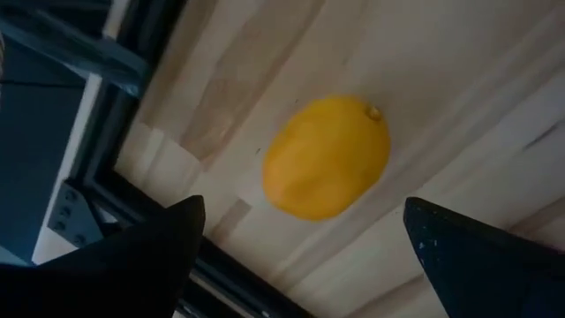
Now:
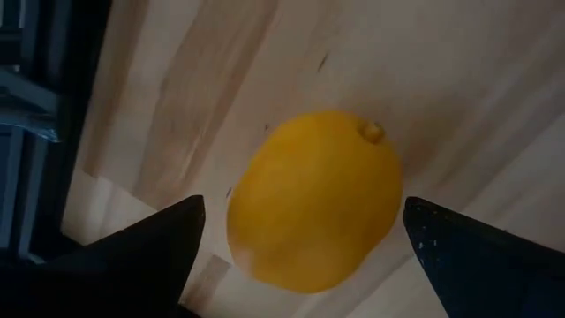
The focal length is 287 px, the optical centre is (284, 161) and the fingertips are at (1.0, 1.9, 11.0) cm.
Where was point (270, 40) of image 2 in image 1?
[309, 38]
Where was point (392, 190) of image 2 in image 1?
[384, 153]
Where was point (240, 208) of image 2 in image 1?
[273, 158]
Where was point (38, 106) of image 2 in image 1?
[129, 67]
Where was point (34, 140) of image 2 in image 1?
[117, 93]
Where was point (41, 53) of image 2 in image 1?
[137, 27]
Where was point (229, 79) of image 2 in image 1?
[272, 63]
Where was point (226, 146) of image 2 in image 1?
[262, 114]
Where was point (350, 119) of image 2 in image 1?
[359, 104]
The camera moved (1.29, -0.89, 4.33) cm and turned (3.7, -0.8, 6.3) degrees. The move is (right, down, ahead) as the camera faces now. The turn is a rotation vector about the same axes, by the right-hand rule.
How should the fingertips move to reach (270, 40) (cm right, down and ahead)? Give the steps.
In image 1: (309, 38)
Lens distortion: small
Without the rotation = (309, 38) rotated by (-3.7, 0.8, -6.3) degrees = (300, 57)
Disparity in x = 300 − 270 = 30 px
Pixels from centre = 300 − 284 = 16 px
Depth = (focal length × move right − pixels from centre × move ahead) / disparity = (287 × 1.29 − 16 × 4.33) / 30 = (370.23 − 69.28) / 30 = 300.95 / 30 = 10.0 cm
Right of the camera = (x − centre x) × depth / focal length = (270 − 284) × 10.0 / 287 = -0.5 cm
Down from the camera = (y − centre y) × depth / focal length = (40 − 161) × 10.0 / 287 = -4.2 cm
Offset = (right, down, depth) − fingertips = (-0.5, -4.2, 10.0) − (1.0, 1.9, 11.0) = (-1.5, -6.1, -1.0) cm
If I closed now, would that point be between the fingertips? no
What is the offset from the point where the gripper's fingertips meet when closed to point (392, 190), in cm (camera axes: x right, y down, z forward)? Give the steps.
In image 1: (384, 153)
Lens distortion: small
Without the rotation = (384, 153) rotated by (-3.7, 0.8, -6.3) degrees = (388, 160)
Disparity in y = 160 − 190 = -30 px
Pixels from centre = 160 − 161 = -1 px
Depth = (focal length × move down − pixels from centre × move ahead) / disparity = (287 × (-0.89) − (-1) × 4.33) / (-30) = (-255.43 − (-4.33)) / (-30) = -251.1 / (-30) = 8.4 cm
Right of the camera = (x − centre x) × depth / focal length = (392 − 284) × 8.4 / 287 = 3.2 cm
Down from the camera = (y − centre y) × depth / focal length = (190 − 161) × 8.4 / 287 = 0.8 cm
Offset = (right, down, depth) − fingertips = (3.2, 0.8, 8.4) − (1.0, 1.9, 11.0) = (2.2, -1.1, -2.6) cm
If I closed now, would that point be between the fingertips? no
